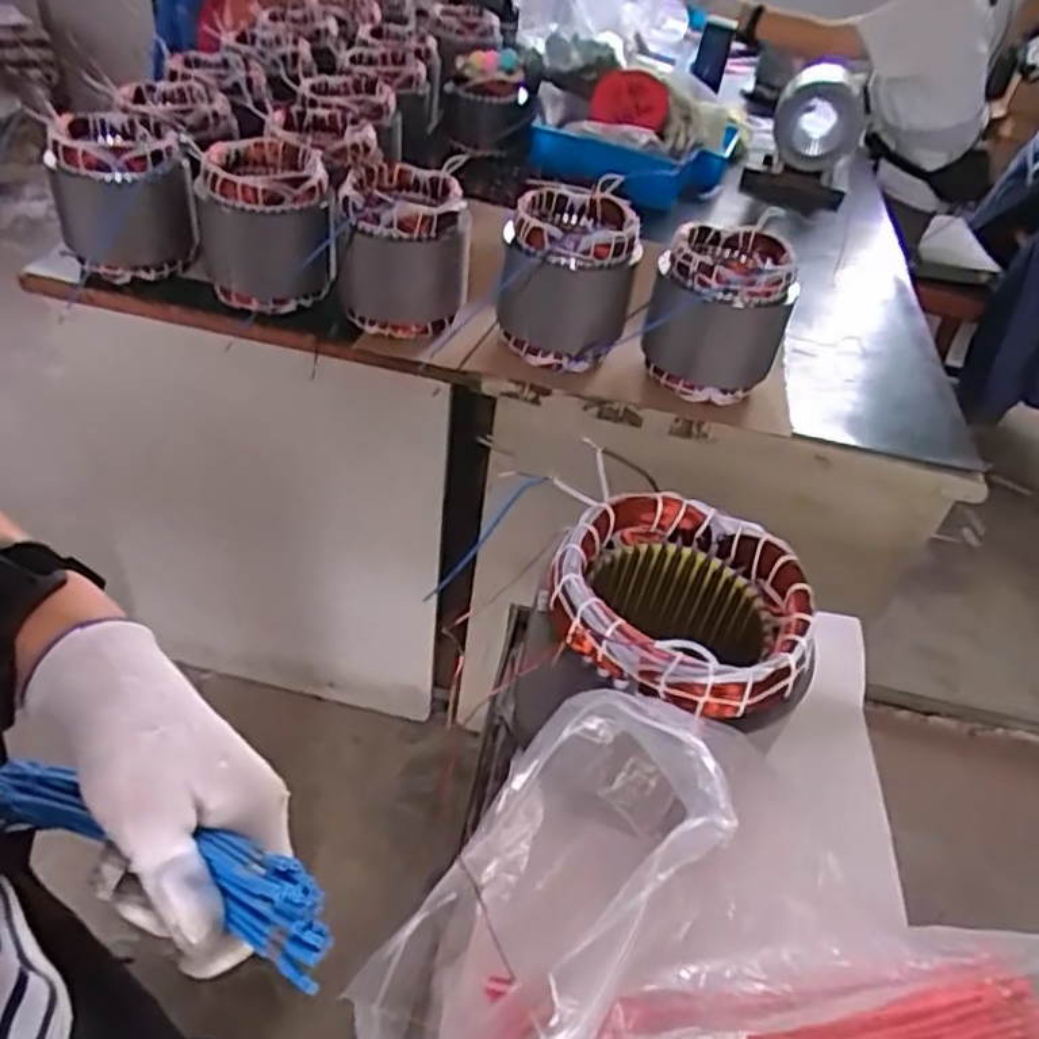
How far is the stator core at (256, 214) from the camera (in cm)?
99.3
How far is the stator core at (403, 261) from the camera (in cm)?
98.7
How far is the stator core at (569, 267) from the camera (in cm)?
97.1
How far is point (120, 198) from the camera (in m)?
0.956
